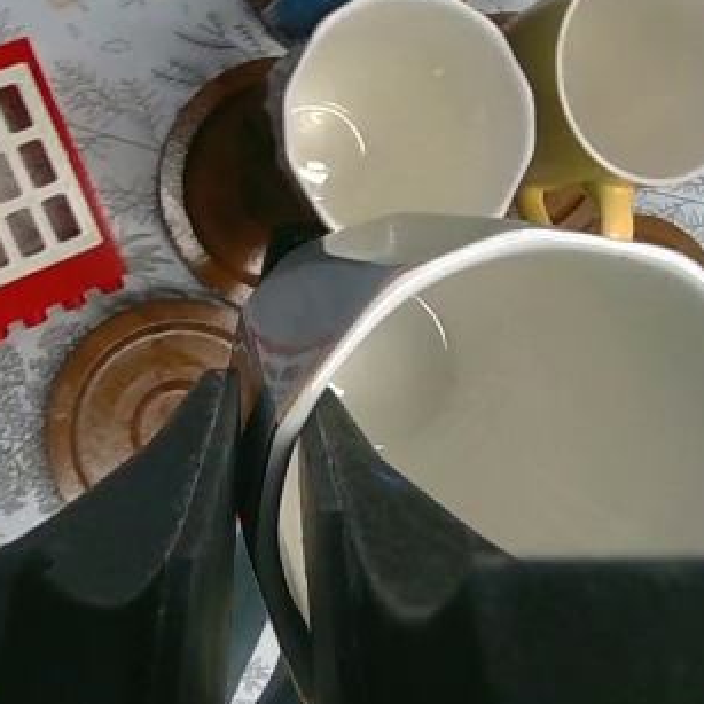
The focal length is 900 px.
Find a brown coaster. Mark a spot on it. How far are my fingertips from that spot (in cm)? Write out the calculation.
Where the fingertips would meet: at (271, 397), depth ~ 14.9 cm
Brown coaster: at (127, 377), depth ~ 36.8 cm
Forward = object depth - fingertip depth = 36.8 - 14.9 = 21.9 cm
Right of the fingertips ~ -6.1 cm
Down from the fingertips ~ 1.8 cm
Distance = sqrt(forward**2 + right**2 + down**2) = sqrt(21.9**2 + (-6.1)**2 + 1.8**2) = 22.8 cm
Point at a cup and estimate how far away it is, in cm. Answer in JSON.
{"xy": [636, 56], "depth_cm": 34.6}
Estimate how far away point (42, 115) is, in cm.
33.2
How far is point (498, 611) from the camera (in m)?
0.03
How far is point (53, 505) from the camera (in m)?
0.37
